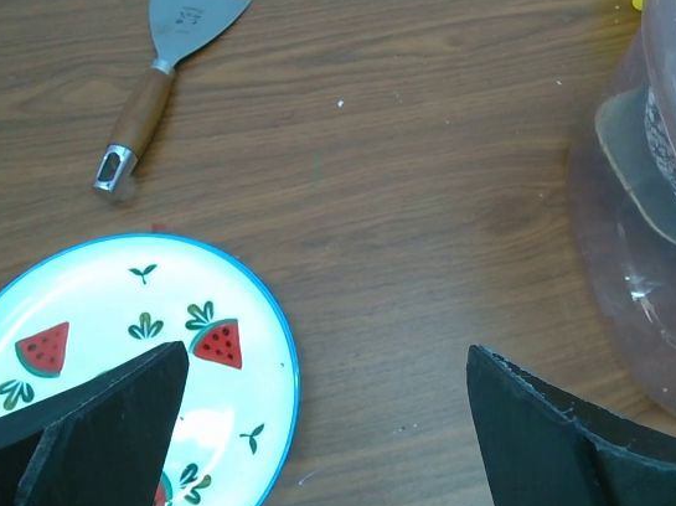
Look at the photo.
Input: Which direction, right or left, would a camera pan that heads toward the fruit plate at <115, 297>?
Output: Left
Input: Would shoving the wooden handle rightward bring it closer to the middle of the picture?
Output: Yes
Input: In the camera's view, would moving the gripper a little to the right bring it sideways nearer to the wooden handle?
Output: No
